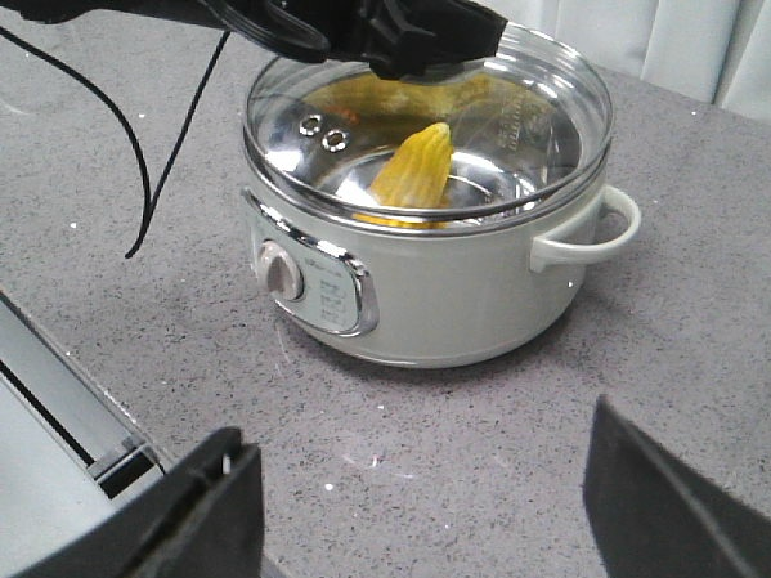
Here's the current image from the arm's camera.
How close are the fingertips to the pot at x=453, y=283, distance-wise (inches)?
around 9.6 inches
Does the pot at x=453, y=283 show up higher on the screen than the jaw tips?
yes
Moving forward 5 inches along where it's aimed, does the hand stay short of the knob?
yes
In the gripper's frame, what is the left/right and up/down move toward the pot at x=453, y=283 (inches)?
right: 0.8 inches, down: 1.9 inches
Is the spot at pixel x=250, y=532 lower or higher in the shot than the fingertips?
lower
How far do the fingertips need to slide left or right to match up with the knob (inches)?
left: 3.3 inches
